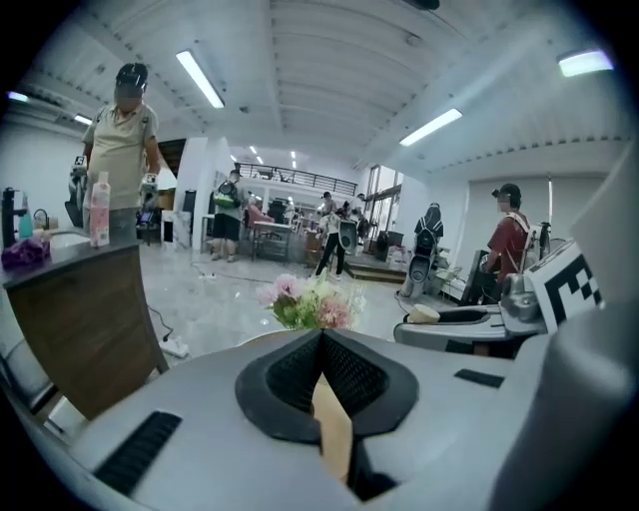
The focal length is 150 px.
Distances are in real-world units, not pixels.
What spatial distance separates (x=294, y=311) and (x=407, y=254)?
3.85 m

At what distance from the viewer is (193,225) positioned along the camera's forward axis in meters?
2.66

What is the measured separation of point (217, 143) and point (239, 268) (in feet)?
9.34

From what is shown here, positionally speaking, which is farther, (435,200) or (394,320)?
(435,200)

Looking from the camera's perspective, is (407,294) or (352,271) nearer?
(407,294)

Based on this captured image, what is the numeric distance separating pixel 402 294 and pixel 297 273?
6.158 ft

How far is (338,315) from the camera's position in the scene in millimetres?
290

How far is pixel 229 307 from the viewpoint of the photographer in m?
1.26

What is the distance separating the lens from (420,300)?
2284mm

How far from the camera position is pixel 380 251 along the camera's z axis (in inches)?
162.86

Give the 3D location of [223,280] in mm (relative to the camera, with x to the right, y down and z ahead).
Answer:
(-1261, 331, 1730)

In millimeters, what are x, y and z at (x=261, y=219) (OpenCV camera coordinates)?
(-1381, -833, 3279)

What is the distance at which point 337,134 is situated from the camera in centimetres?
260.8

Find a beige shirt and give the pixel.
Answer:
(125,151)

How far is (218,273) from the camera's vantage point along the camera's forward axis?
188.1 centimetres

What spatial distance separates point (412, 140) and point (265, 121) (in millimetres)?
2725

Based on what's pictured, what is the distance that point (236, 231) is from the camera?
93.41 inches
